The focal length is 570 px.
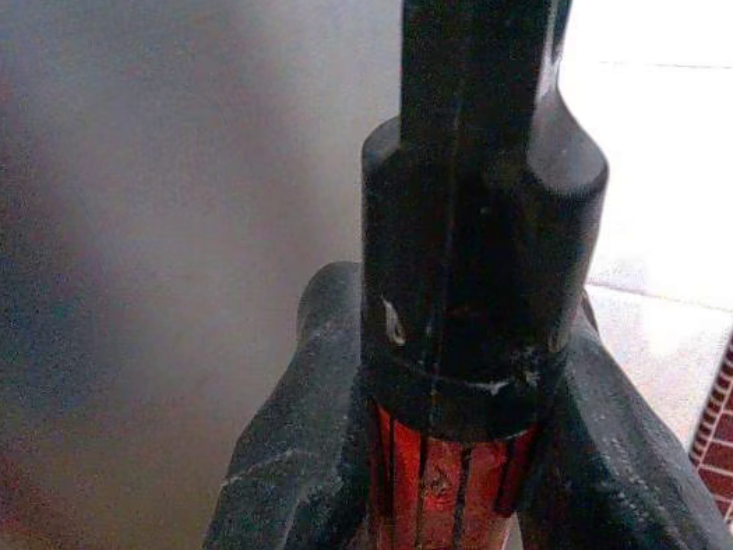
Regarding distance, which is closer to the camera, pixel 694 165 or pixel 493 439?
pixel 493 439

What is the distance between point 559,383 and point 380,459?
24 mm

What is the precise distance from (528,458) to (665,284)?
0.576m

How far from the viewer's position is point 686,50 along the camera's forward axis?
444 millimetres

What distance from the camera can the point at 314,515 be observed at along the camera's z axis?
0.181ft

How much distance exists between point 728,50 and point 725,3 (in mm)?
35

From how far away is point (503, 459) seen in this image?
6.6 centimetres

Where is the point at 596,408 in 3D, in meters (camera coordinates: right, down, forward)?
(0.025, 0.015, 0.061)

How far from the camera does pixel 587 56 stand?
0.486 meters

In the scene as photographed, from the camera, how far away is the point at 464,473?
68 millimetres

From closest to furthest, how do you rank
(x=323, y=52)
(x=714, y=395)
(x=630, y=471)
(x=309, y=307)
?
(x=630, y=471) → (x=309, y=307) → (x=323, y=52) → (x=714, y=395)

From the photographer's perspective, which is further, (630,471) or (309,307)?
(309,307)

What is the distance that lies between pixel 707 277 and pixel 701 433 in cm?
21.8

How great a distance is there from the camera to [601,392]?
6.2cm

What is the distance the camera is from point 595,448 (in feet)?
0.189

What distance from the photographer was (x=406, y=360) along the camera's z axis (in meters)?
0.061

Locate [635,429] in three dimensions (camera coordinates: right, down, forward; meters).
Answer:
(0.029, 0.017, 0.059)

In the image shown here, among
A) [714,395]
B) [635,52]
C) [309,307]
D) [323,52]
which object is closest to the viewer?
[309,307]

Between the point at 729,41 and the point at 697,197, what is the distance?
0.135m

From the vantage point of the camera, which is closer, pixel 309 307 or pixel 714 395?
pixel 309 307

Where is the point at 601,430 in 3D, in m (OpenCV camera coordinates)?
(0.025, 0.017, 0.059)

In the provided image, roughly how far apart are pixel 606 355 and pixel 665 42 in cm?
47.8

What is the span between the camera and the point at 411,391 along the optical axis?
0.205ft
